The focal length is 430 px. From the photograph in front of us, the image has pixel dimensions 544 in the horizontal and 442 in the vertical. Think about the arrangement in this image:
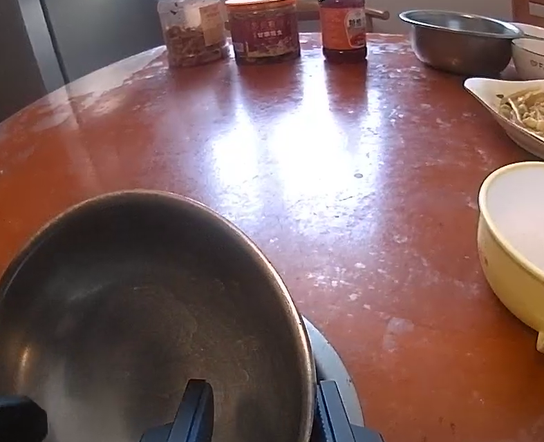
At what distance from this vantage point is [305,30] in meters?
1.297

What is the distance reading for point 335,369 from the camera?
0.130 m

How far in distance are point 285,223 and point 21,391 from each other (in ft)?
0.602

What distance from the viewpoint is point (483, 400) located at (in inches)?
6.07

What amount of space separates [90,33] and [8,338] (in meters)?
1.162

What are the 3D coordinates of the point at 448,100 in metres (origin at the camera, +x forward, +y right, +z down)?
(0.416, 0.186, -0.133)

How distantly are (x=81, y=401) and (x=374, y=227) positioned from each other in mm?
190

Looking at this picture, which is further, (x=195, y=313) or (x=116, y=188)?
(x=116, y=188)

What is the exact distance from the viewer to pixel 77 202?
331mm

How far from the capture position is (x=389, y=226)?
0.835ft

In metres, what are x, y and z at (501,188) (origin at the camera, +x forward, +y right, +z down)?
(0.206, 0.123, -0.021)

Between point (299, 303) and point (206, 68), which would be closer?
point (299, 303)

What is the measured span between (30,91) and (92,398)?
1.058m

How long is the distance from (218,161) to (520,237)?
0.234 metres

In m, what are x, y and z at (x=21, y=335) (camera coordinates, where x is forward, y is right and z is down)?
(0.131, -0.091, 0.039)

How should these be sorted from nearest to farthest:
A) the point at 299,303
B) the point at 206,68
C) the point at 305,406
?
the point at 305,406
the point at 299,303
the point at 206,68

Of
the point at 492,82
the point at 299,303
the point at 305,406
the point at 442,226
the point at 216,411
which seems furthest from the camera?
the point at 492,82

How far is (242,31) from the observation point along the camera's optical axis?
0.556 meters

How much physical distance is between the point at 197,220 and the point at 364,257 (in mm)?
136

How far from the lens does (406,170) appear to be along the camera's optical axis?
30.6 cm

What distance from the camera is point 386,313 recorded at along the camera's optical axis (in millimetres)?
201

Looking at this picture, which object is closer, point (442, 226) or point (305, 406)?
point (305, 406)

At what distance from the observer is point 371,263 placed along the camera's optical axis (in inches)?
9.08
